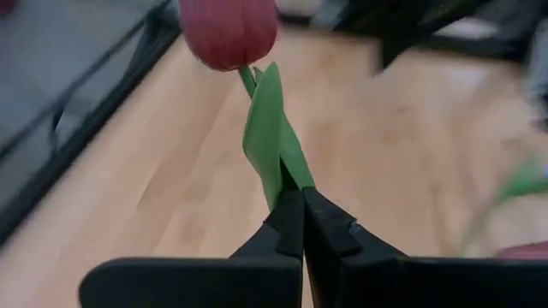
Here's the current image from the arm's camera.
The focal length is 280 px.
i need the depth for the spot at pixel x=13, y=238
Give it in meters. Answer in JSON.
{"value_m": 0.305}
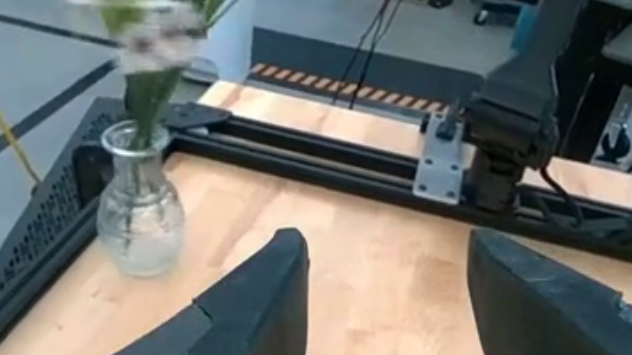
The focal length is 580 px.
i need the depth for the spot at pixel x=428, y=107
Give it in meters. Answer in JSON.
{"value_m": 2.681}
